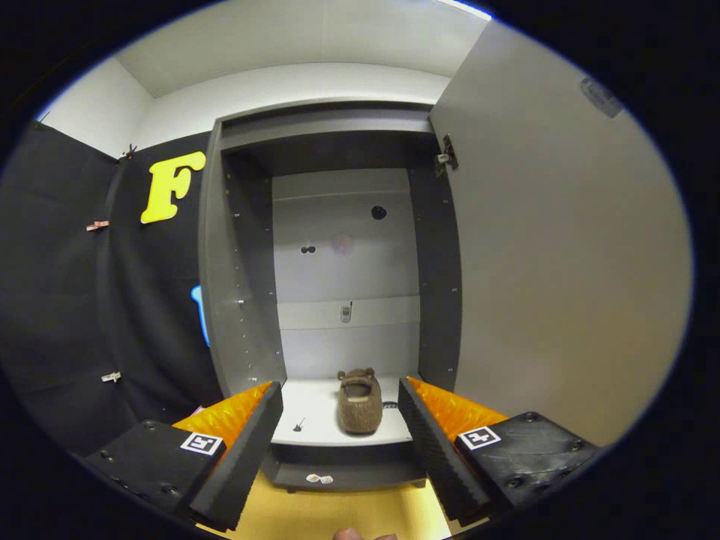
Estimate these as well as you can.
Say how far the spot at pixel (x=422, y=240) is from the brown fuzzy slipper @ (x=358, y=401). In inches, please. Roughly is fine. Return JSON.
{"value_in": 16}

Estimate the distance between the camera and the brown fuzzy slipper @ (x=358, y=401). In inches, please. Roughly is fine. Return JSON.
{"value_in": 14}

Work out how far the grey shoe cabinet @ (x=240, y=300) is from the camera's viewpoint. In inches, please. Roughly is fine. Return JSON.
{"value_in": 15}

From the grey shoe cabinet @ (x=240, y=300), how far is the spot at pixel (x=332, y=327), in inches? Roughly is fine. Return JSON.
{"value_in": 10}

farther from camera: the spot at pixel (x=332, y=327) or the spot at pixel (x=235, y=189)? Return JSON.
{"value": "spot at pixel (x=332, y=327)"}

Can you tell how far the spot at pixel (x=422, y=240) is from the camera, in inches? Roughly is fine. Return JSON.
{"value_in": 21}

